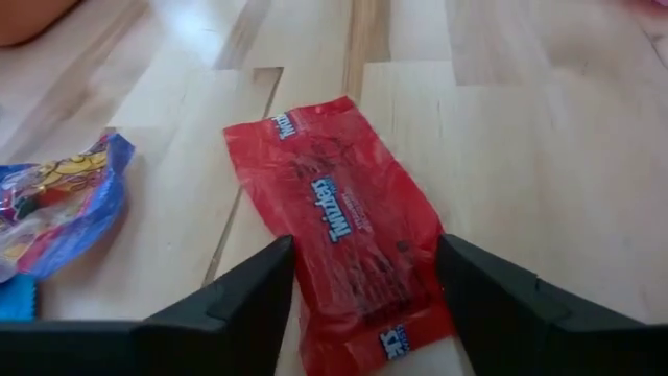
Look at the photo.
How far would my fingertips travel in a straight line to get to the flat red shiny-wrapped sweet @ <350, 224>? 0.015 meters
